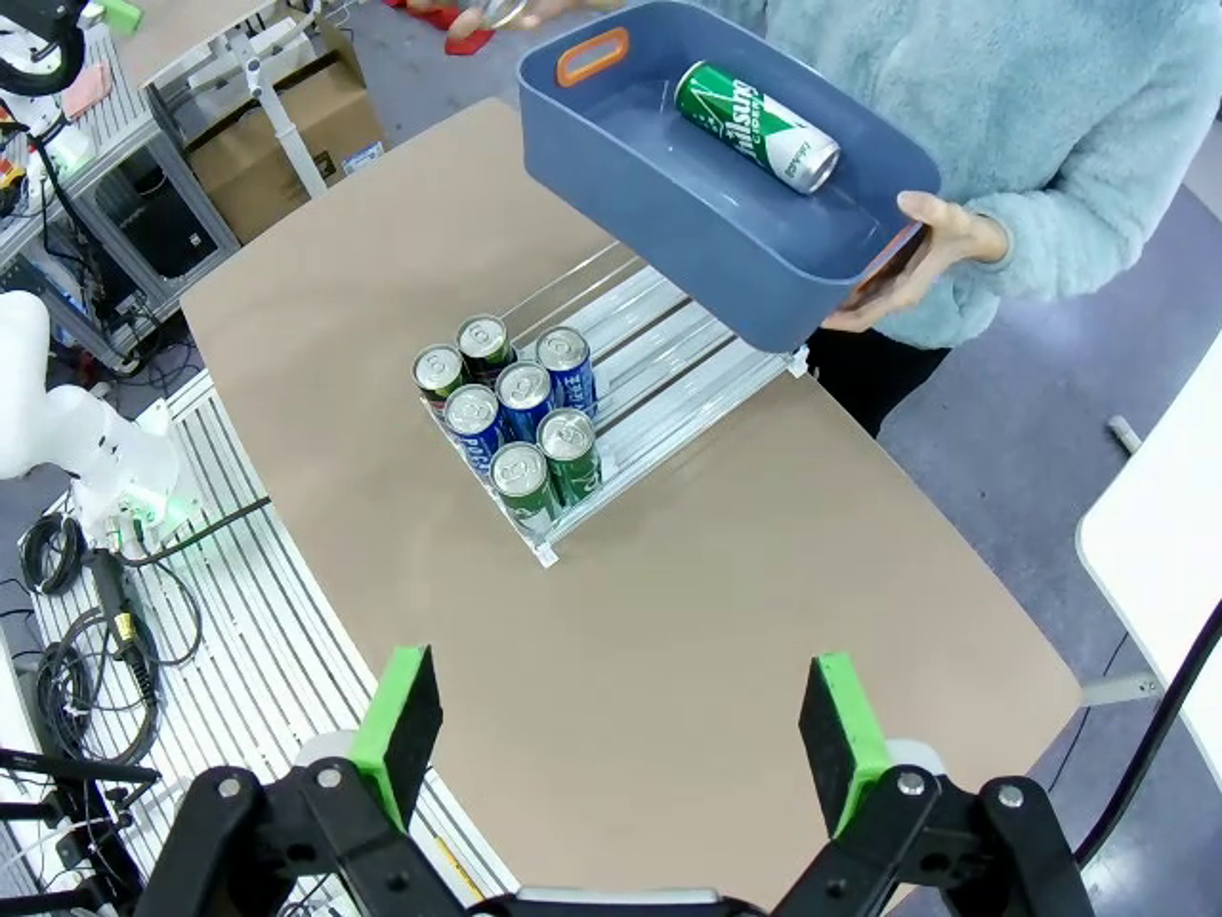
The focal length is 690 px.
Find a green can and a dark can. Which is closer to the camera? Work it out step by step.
Green can: pixel (715, 100), depth ≈ 48.7 cm
Dark can: pixel (472, 409), depth ≈ 62.4 cm
Depths: 48.7 < 62.4
Closer to the camera: green can
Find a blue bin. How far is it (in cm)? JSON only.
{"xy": [795, 237], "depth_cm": 50.0}
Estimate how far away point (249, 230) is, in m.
1.89
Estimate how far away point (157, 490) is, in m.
0.87
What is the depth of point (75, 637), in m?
0.82
